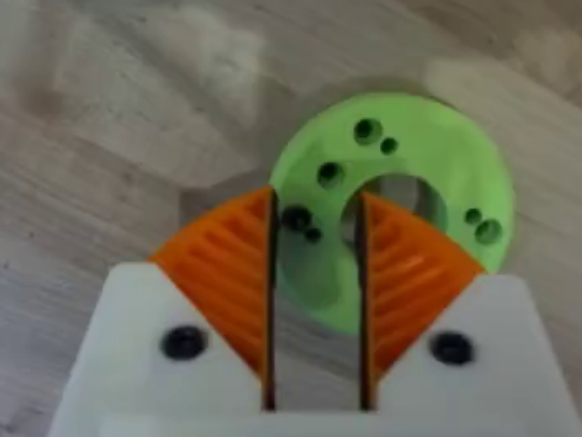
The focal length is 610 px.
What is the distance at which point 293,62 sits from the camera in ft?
0.694

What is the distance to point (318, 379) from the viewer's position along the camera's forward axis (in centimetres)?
24.7

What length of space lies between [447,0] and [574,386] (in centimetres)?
17.0

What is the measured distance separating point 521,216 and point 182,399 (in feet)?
0.524

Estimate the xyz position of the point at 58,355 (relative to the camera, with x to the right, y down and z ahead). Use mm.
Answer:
(-88, 52, 235)

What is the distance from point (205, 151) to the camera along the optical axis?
218 mm

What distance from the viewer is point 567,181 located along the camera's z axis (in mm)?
232

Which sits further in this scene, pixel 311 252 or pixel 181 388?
pixel 311 252

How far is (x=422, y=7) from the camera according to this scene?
210 mm

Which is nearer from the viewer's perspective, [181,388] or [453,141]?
[181,388]

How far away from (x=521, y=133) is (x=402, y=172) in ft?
0.183

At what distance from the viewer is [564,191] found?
0.765 ft

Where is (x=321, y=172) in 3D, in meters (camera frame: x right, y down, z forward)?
(0.011, -0.016, 0.209)

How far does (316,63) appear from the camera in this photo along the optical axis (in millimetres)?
212

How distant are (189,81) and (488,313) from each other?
127 millimetres

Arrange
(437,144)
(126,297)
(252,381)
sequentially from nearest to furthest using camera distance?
(252,381)
(126,297)
(437,144)

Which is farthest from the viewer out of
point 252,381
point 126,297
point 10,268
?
point 10,268

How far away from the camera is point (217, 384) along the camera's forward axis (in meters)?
0.132

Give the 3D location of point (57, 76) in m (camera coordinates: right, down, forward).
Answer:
(-0.080, -0.049, 0.207)

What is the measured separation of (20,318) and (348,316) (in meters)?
0.122

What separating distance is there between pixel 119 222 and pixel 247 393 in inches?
4.49

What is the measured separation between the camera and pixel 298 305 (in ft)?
0.738

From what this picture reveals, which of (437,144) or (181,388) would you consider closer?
(181,388)
